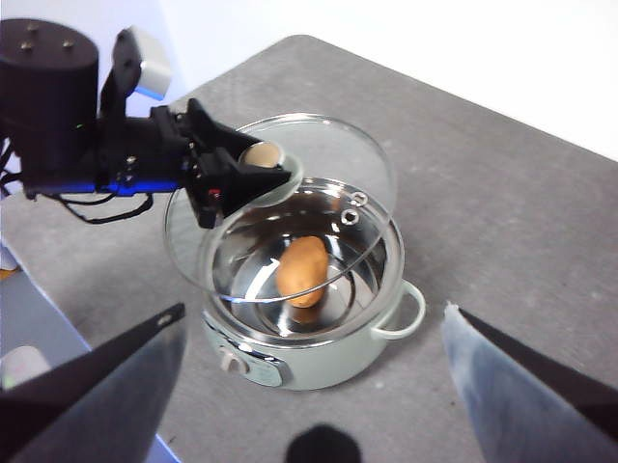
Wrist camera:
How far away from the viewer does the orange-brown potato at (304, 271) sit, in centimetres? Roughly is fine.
Approx. 52 centimetres.
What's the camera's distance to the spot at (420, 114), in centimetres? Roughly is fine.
Approx. 85 centimetres.
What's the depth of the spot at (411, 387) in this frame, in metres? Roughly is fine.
Approx. 0.53 metres.
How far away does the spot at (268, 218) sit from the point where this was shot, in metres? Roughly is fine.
Approx. 0.57 metres.
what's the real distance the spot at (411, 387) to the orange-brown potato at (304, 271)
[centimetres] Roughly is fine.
Approx. 19 centimetres.
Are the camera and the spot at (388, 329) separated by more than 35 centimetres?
Yes.
